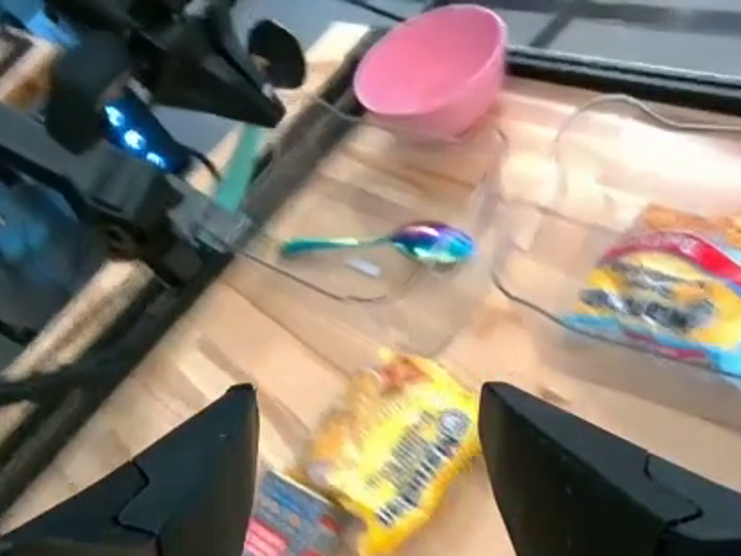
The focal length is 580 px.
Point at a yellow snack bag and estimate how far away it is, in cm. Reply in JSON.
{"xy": [394, 444], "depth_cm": 39.4}
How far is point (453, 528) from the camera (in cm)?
39.0
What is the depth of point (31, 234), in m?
2.70
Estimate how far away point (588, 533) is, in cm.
7.7
